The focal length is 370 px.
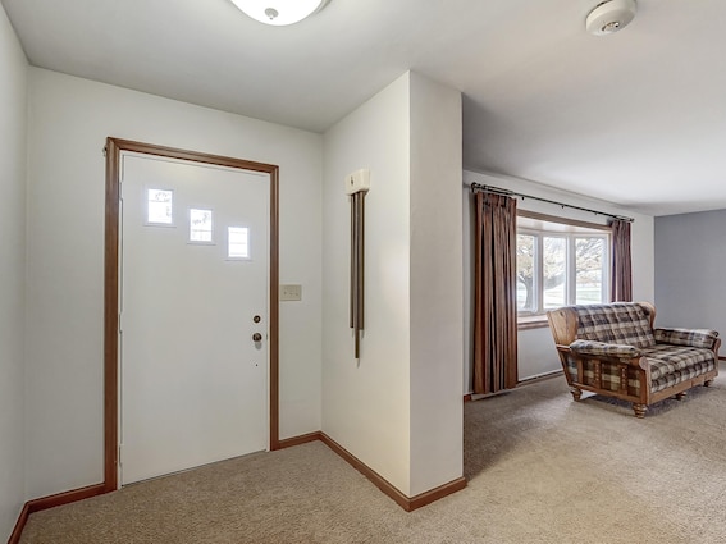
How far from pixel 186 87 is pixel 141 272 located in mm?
1133

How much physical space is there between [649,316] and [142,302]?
552cm

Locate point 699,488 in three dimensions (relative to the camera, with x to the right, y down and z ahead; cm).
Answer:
(199, 128, 219)

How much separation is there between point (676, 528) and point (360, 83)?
2.85 meters

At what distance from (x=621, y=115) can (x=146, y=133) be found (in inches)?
123

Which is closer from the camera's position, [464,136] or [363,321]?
[363,321]

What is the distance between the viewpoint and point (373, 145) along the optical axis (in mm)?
2290

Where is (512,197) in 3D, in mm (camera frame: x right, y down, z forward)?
(1666, -825, 4118)

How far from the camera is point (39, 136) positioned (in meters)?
1.98

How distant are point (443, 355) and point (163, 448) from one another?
1.82 m

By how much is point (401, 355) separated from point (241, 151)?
1.75m

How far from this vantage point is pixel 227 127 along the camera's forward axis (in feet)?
8.28

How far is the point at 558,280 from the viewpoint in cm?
525

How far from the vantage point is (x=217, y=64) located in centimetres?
195

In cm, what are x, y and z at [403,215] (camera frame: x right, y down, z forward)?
(23, -31, 204)

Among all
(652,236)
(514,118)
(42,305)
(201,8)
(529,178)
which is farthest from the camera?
(652,236)

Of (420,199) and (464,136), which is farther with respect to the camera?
(464,136)

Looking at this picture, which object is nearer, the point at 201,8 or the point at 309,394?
the point at 201,8

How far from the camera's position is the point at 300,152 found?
2.82m

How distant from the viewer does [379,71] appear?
2.01 meters

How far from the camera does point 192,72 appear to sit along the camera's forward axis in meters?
2.03

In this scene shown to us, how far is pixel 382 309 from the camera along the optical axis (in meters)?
2.22

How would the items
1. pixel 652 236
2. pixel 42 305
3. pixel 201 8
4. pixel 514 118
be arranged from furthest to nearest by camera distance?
pixel 652 236 > pixel 514 118 > pixel 42 305 > pixel 201 8
